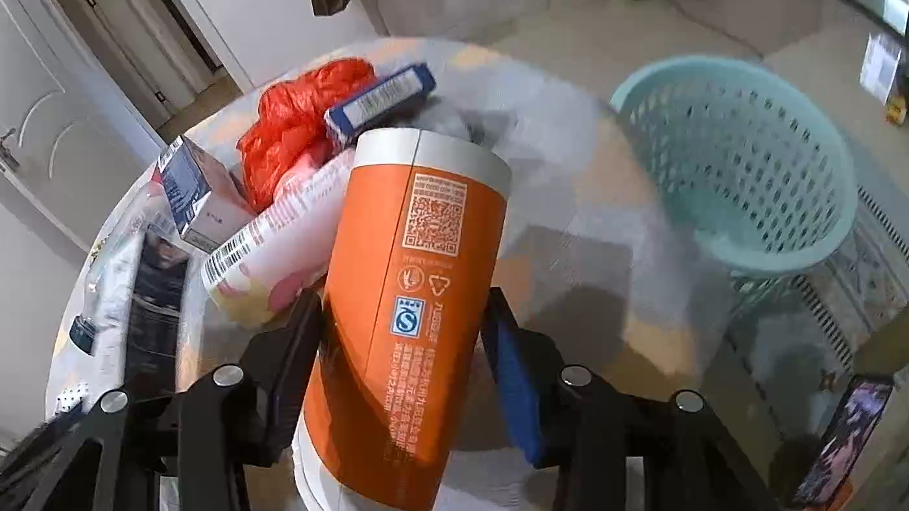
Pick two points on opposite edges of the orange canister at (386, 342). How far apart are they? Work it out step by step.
Real span ~ 3.7 cm
Endpoints: (327, 328), (470, 362)
Apparent span = sqrt((470 - 327)**2 + (362 - 328)**2) = 147 px
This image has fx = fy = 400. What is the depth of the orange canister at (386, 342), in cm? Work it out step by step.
Depth = focal length * real span / apparent span = 400 * 3.7 / 147 = 10.1 cm
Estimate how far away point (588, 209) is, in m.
0.186
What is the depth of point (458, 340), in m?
0.092
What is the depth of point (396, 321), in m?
0.089
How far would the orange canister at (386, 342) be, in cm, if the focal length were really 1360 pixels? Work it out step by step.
Depth = focal length * real span / apparent span = 1360 * 3.7 / 147 = 34.2 cm
